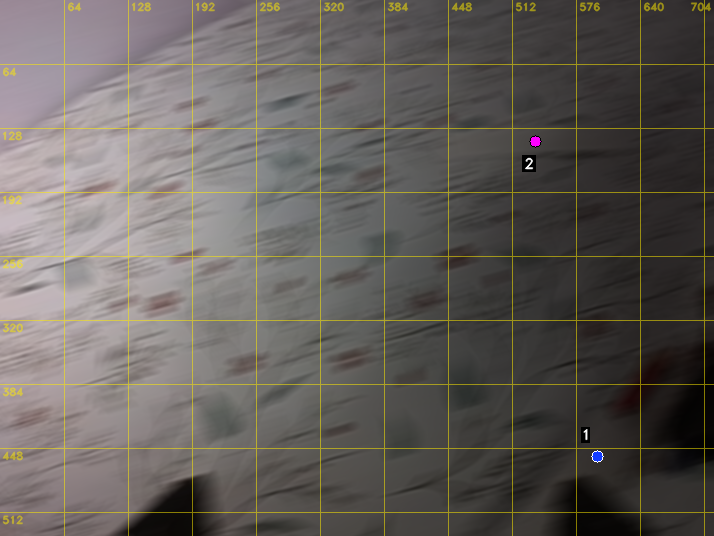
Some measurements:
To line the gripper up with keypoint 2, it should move 11.8 centimetres right and 2.1 centimetres up.
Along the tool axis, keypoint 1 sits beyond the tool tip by 8.7 centimetres.
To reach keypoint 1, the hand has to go right.
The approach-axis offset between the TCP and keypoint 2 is 29.9 centimetres.
